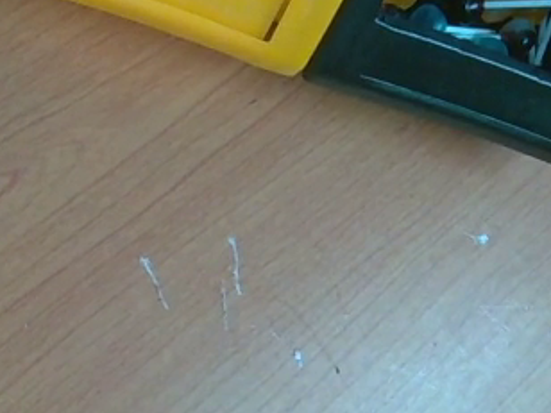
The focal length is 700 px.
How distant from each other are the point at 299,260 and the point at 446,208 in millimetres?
66

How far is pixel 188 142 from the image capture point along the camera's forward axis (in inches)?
9.82

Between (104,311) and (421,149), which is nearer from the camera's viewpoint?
(104,311)

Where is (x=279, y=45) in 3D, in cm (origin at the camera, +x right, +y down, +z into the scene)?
(0.1, -5.0, 22.8)

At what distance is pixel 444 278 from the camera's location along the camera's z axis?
0.281 meters

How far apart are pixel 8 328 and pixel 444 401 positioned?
0.541ft

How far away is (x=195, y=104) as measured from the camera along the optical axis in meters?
0.253

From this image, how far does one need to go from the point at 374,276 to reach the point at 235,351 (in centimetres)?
6.2

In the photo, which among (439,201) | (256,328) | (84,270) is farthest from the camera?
(439,201)

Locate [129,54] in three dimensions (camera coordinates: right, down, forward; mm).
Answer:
(-51, -53, 246)

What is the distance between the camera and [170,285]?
0.782ft

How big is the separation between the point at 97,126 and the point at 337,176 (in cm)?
9.1

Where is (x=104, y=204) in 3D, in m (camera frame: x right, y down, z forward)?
(-0.058, -0.001, 0.234)

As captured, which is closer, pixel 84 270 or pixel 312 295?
pixel 84 270

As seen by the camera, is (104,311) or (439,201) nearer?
(104,311)

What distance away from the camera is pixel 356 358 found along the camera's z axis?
261 millimetres

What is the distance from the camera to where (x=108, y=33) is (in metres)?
0.244

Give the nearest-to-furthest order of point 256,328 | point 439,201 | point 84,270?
point 84,270 < point 256,328 < point 439,201

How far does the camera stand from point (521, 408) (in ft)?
0.936

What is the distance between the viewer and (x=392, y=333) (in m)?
0.268

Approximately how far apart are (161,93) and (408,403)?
146 millimetres

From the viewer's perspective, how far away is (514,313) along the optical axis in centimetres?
29.1

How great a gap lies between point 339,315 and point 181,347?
0.200 ft
